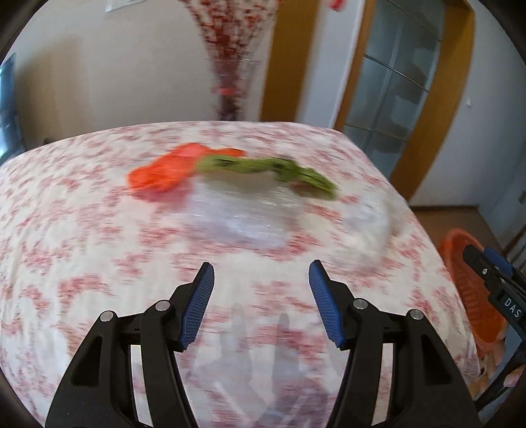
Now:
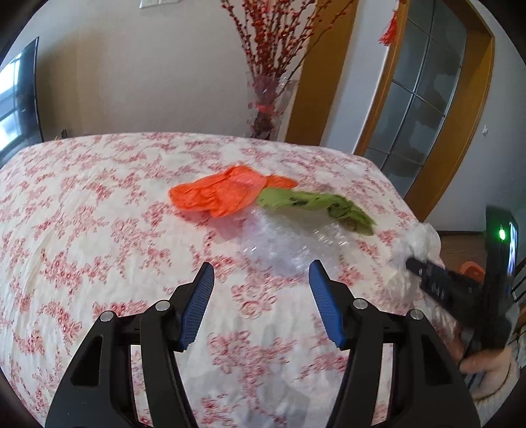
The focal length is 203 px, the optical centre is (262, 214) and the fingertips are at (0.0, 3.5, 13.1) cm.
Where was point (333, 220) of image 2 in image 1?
[280, 184]
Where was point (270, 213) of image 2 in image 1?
[205, 179]
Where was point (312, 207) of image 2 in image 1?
[246, 168]
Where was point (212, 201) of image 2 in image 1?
[160, 178]
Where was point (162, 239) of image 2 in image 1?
[116, 217]
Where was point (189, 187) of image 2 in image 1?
[143, 168]
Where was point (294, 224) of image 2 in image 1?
[230, 188]
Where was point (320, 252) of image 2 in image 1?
[263, 215]
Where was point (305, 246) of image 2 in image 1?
[241, 208]
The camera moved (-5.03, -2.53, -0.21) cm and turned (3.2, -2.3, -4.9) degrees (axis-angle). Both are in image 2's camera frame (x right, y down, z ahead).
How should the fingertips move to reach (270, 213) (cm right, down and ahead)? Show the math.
Same point in image 1: (205, 179)
Lens distortion: small
Corrected for the turn = (205, 179) rotated by (-3.2, 2.3, 4.9) degrees = (217, 187)
Disparity in x = 217 - 270 = -53 px
Pixels from centre = 217 - 262 = -45 px
Depth = (focal length * move right - pixels from centre * move ahead) / disparity = (203 * (-5.03) - (-45) * (-0.21)) / (-53) = (-1021.09 - 9.45) / (-53) = -1030.54 / (-53) = 19.4 cm
Right of the camera = (x - centre x) * depth / focal length = (270 - 262) * 19.4 / 203 = 0.8 cm
Down from the camera = (y - centre y) * depth / focal length = (213 - 214) * 19.4 / 203 = -0.1 cm
Offset = (right, down, depth) - fingertips = (0.8, -0.1, 19.4) - (0.0, 3.5, 13.1) = (0.8, -3.6, 6.3) cm
Between the fingers? no
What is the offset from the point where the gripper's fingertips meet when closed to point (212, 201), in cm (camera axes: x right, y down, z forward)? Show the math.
Same point in image 1: (160, 178)
Lens distortion: too large to triangulate
Depth ~ 21.3 cm
Right of the camera ~ -5.4 cm
Down from the camera ~ -1.3 cm
Offset = (right, down, depth) - fingertips = (-5.4, -1.3, 21.3) - (0.0, 3.5, 13.1) = (-5.4, -4.8, 8.2) cm
Between the fingers? no
